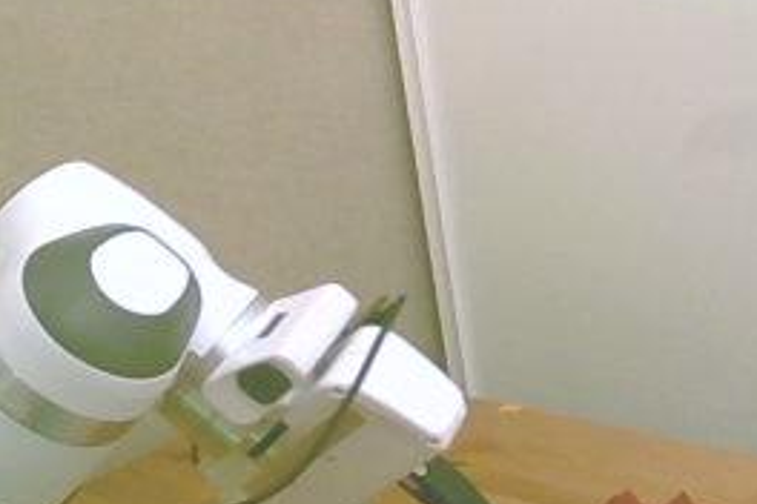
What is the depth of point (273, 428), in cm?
63.7
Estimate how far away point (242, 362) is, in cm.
60.9
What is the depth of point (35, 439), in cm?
53.0
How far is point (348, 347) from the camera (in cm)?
60.6
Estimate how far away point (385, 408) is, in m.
0.597
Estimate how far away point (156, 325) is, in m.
0.539
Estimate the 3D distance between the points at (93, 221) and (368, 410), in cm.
17.8
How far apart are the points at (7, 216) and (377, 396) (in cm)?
21.9
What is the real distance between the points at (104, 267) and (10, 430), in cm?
8.7
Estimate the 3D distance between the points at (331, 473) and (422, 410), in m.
0.091
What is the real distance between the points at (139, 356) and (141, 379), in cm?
1.2
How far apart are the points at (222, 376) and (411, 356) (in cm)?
10.3
